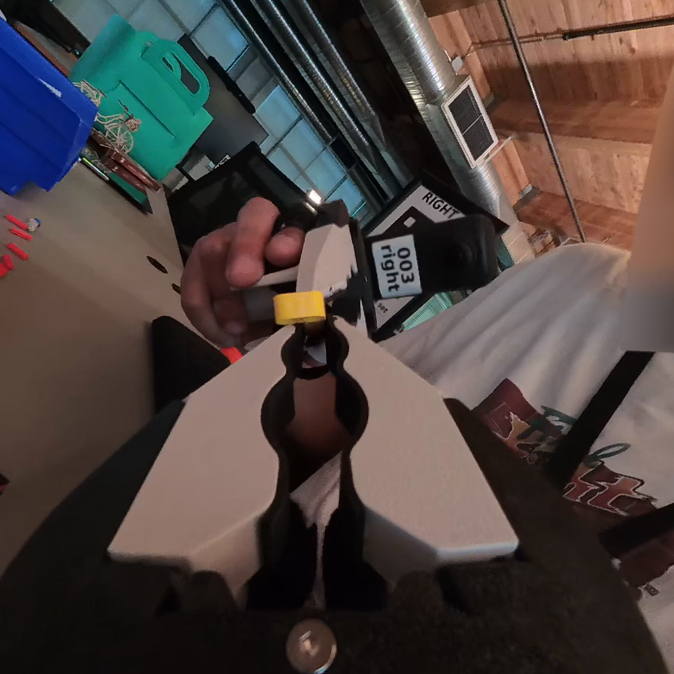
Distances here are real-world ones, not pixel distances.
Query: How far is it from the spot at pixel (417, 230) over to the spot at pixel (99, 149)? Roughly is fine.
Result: 97 cm
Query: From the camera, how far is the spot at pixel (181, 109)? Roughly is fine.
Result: 122 cm
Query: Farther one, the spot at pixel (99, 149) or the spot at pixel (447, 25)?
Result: the spot at pixel (447, 25)
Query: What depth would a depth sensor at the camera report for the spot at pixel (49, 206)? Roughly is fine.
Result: 44 cm
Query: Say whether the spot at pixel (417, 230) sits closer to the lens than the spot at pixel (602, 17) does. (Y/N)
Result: Y
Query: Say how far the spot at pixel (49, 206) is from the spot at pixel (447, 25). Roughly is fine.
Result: 479 cm
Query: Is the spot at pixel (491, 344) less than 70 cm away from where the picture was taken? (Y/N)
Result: Y
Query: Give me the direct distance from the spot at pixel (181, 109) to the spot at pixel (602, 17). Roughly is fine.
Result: 334 cm
